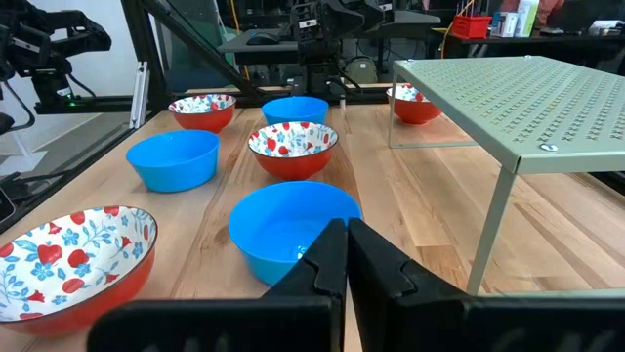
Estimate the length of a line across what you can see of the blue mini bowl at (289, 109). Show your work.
Actual span ≈ 11.8 cm
Opposite edges: (263, 110), (327, 109)
Span in the image = √((327 - 263)² + (110 - 109)²) = 64 px
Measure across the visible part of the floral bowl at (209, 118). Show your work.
Actual span ≈ 11.4 cm
Opposite edges: (168, 109), (232, 114)
Span in the image = √((232 - 168)² + (114 - 109)²) = 64 px
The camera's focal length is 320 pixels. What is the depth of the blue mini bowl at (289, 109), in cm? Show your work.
Depth = focal length × actual span / span in the image = 320 × 11.8 / 64 = 59.0 cm
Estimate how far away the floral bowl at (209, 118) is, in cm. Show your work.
Depth = focal length × actual span / span in the image = 320 × 11.4 / 64 = 57.0 cm
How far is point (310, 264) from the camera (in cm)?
7.1
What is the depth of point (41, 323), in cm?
20.2
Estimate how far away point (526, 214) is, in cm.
35.7
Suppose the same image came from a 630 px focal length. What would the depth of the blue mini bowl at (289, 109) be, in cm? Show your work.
Depth = focal length × actual span / span in the image = 630 × 11.8 / 64 = 116.2 cm
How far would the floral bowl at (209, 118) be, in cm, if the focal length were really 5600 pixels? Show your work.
Depth = focal length × actual span / span in the image = 5600 × 11.4 / 64 = 997.5 cm
